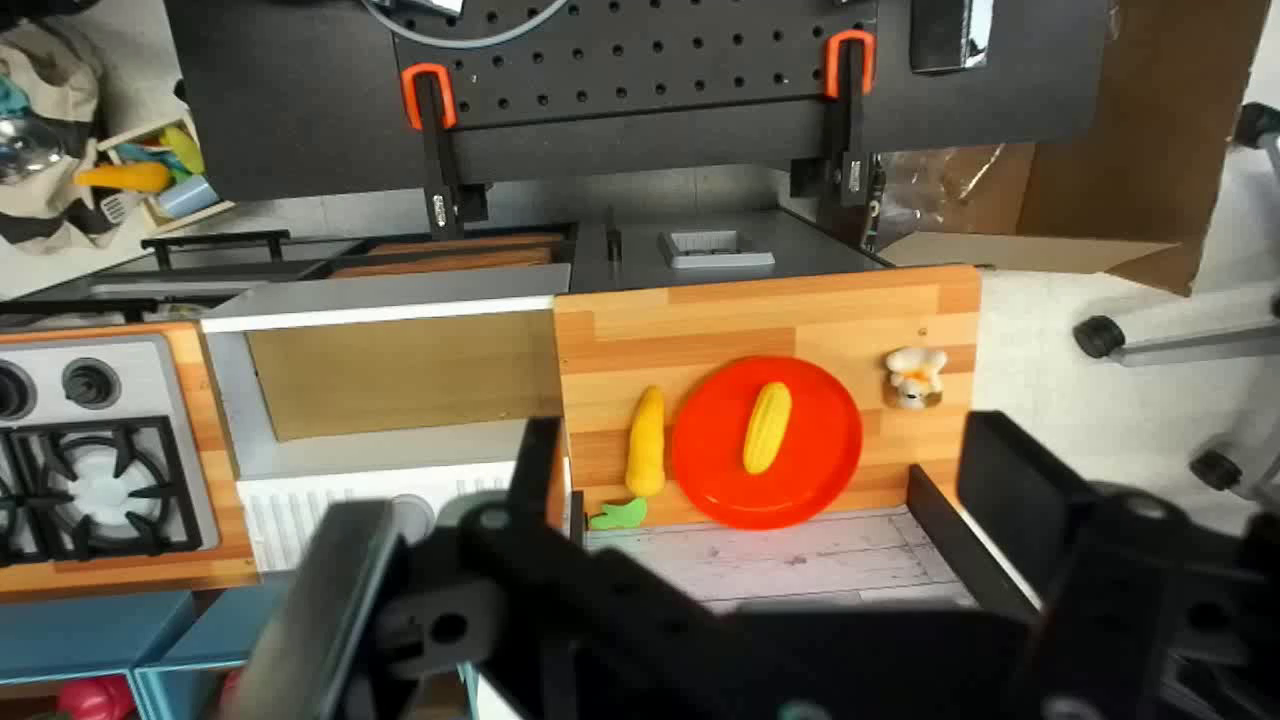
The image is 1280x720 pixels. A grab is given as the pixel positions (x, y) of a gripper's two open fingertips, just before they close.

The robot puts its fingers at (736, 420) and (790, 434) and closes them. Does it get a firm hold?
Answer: Yes

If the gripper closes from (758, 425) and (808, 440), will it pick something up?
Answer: No

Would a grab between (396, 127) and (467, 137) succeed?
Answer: Yes

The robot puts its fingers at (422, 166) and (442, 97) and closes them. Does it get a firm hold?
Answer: No

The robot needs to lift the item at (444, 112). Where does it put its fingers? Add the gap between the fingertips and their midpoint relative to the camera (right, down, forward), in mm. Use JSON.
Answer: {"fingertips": [[414, 155], [470, 150]], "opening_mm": 36, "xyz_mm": [-128, -136, 476]}

